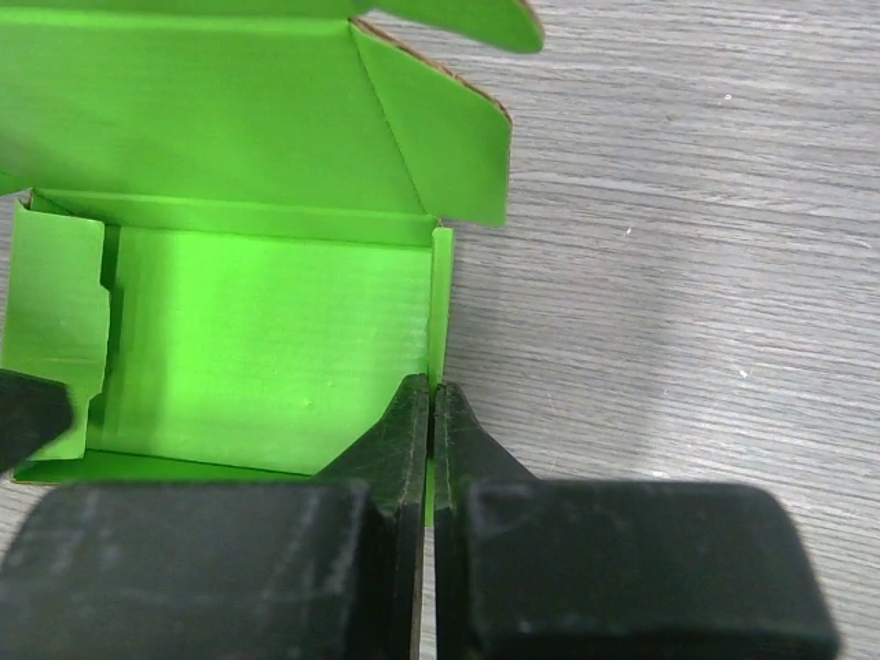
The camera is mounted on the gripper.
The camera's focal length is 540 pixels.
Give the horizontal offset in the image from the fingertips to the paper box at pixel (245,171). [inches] left: 1.8 inches
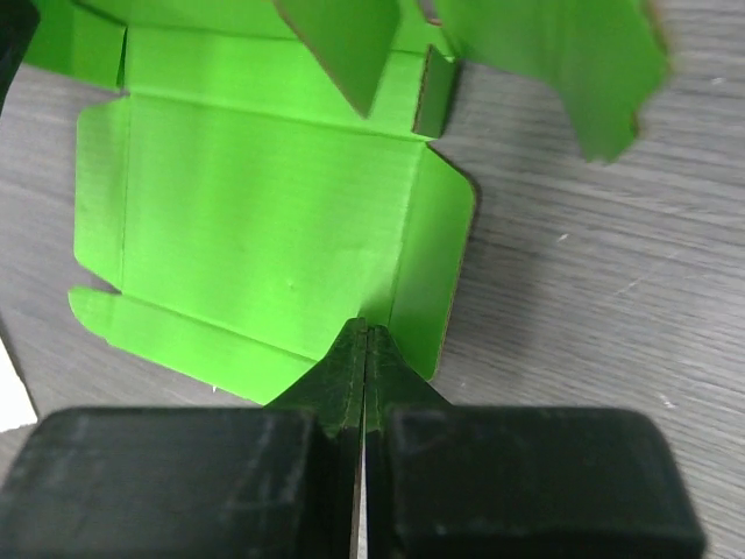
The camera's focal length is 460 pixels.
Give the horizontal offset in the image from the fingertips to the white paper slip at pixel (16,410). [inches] left: 7.7 inches
